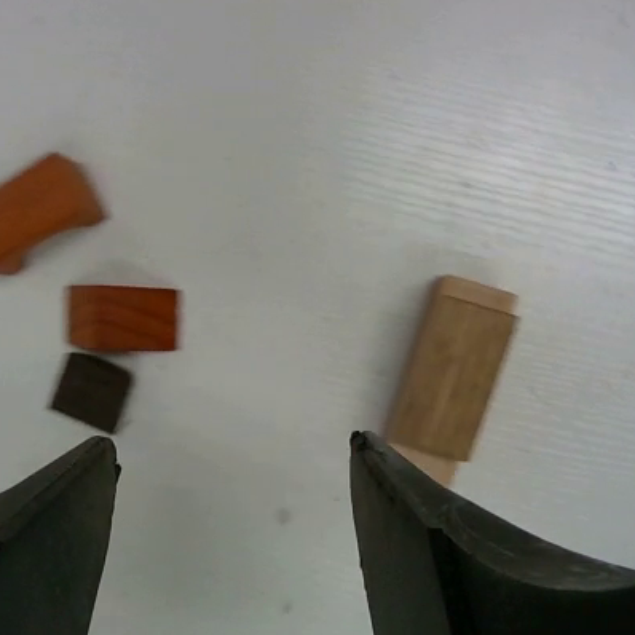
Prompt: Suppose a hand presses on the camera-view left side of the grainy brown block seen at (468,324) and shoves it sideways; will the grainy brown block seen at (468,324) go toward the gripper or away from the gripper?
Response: Away from the gripper.

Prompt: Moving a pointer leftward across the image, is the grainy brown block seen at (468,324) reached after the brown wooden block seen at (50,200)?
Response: No.

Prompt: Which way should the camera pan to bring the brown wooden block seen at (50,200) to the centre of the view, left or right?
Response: Left.

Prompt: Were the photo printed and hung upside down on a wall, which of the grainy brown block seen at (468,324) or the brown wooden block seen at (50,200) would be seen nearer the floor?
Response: The brown wooden block.

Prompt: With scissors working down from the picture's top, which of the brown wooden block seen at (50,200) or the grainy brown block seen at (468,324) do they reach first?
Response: The brown wooden block.

